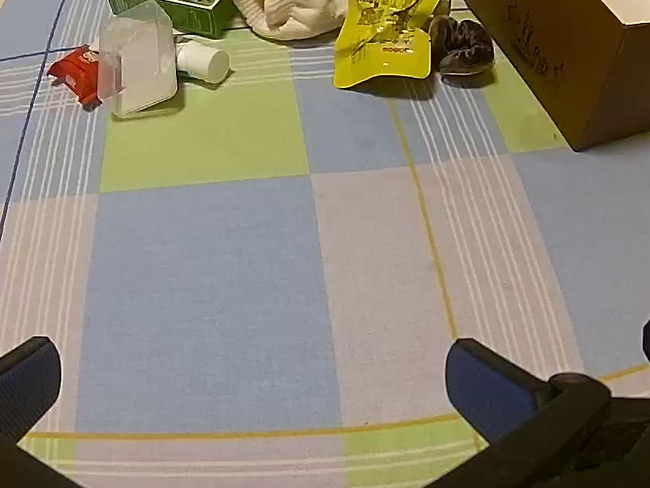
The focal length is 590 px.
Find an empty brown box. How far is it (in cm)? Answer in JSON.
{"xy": [626, 46], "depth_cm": 30.5}
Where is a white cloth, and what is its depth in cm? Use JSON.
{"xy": [290, 2], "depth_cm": 45.8}
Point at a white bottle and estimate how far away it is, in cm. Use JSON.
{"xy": [203, 62], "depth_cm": 44.4}
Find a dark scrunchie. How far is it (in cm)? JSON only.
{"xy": [464, 46], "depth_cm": 43.2}
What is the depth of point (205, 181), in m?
0.404
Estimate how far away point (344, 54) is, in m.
0.452
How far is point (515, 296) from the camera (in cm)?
32.9
